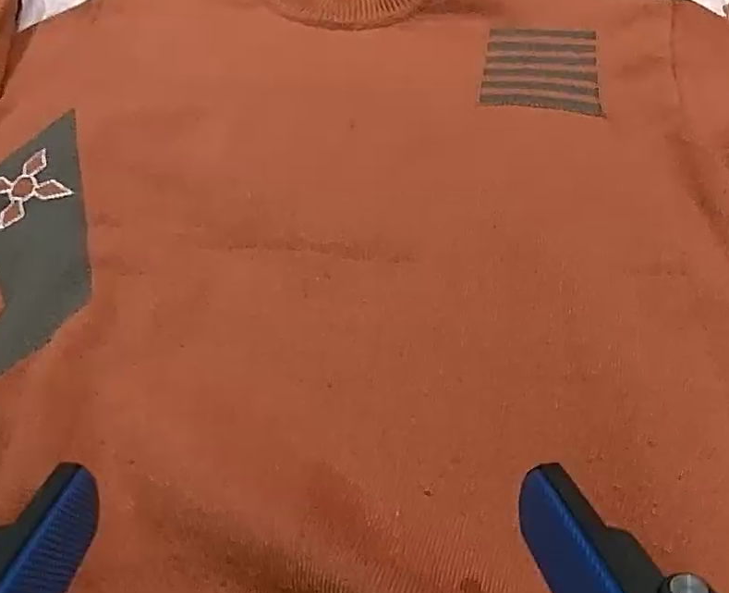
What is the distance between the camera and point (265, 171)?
28.1 centimetres
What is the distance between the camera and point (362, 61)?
34.0 centimetres
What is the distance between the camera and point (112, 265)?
25.2 centimetres
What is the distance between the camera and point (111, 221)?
26.9 centimetres
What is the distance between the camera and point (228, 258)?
24.9 centimetres
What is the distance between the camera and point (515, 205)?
25.1 centimetres
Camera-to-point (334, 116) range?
30.5 centimetres
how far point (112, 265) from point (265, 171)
9.0 centimetres
